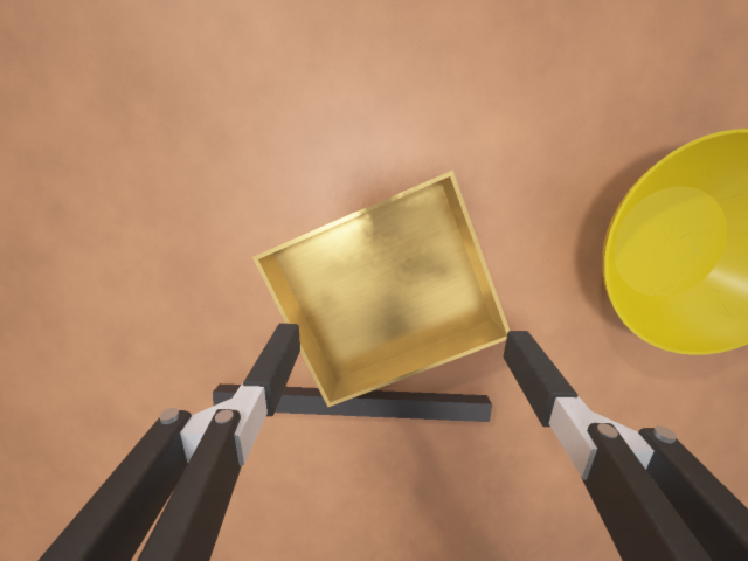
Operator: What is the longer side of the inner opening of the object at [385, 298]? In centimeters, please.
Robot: 11 centimetres
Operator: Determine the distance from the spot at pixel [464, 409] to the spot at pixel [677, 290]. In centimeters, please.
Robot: 16 centimetres
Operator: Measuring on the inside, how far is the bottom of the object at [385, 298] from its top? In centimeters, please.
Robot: 3 centimetres
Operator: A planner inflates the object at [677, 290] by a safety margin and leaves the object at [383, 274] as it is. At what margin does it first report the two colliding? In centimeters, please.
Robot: 6 centimetres
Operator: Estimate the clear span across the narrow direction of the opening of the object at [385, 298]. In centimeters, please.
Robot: 10 centimetres
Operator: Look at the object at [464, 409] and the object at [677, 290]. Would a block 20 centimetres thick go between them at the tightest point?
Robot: no
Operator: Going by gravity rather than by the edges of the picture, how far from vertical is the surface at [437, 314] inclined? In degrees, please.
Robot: 90 degrees
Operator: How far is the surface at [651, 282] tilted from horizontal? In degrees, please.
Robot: 0 degrees
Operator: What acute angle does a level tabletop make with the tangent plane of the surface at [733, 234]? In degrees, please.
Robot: 44 degrees
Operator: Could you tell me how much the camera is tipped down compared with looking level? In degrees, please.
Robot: 77 degrees
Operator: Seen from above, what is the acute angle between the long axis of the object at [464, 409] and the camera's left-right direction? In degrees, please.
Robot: 2 degrees
